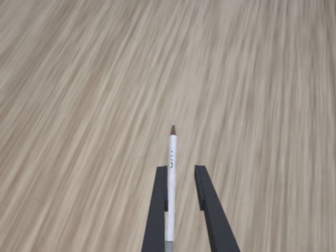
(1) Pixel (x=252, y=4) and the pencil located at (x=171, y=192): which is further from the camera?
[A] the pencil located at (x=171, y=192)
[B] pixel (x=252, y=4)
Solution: B
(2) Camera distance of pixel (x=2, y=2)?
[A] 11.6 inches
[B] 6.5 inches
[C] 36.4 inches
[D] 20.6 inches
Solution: A
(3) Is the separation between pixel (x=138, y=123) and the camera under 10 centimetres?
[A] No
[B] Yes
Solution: A
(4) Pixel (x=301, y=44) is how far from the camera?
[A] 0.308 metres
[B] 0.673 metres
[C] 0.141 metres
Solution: A
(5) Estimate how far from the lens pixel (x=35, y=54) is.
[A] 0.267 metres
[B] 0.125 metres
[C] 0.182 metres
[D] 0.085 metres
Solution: A
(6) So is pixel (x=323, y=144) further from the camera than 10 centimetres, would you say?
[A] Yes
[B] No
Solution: A
